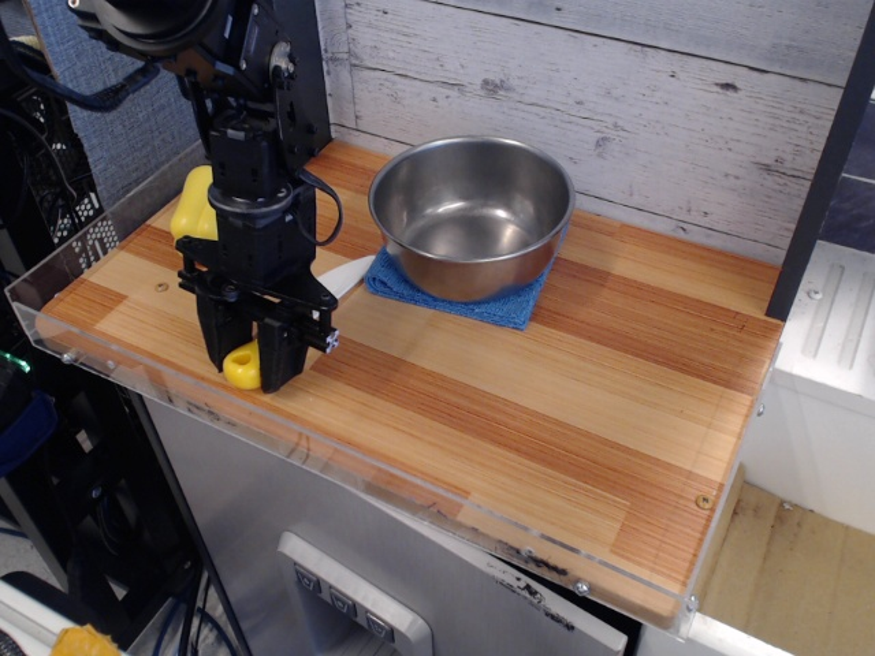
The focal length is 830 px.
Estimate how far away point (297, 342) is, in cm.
43.4
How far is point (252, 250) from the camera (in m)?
0.41
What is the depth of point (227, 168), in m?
0.39
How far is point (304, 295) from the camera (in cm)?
41.4
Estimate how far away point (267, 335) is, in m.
0.42
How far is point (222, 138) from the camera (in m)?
0.38
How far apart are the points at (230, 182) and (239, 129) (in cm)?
2.6
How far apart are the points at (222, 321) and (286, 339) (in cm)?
5.1
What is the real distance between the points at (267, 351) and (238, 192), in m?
0.09
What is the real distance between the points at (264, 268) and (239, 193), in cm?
4.1
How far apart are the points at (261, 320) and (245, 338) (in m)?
0.05
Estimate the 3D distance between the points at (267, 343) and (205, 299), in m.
0.04
